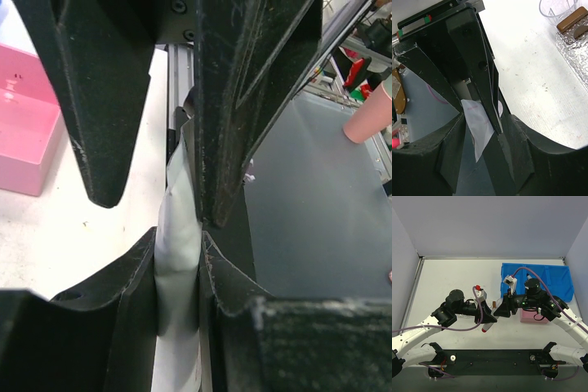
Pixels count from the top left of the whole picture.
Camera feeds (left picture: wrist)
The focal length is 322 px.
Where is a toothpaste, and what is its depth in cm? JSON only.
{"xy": [178, 277], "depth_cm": 10.3}
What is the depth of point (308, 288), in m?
0.488
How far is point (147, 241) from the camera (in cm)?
12.2
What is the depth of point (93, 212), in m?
0.419
